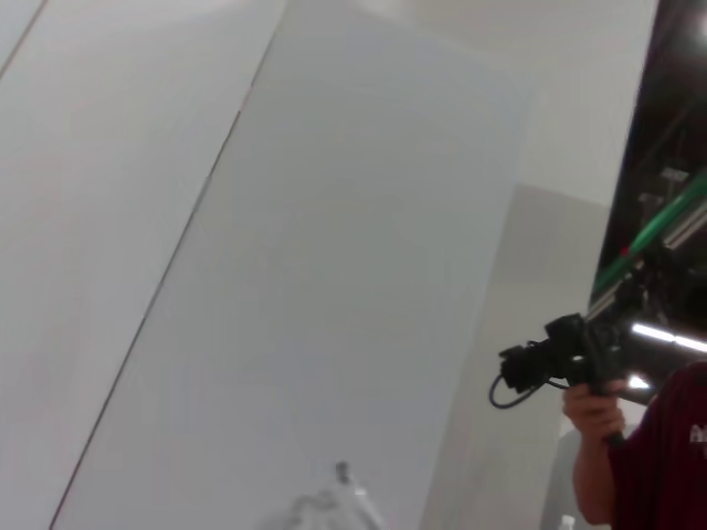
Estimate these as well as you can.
Depth-wise, of the point at <127, 240> and the point at <534, 281>, the nearer is the point at <127, 240>.
In this image, the depth of the point at <500, 30> is roughly 2.254m.
In camera coordinates, the point at <593, 192> has a depth of 2.116m.
Looking at the point at <35, 197> and the point at <388, 246>, the one further back is the point at <388, 246>.
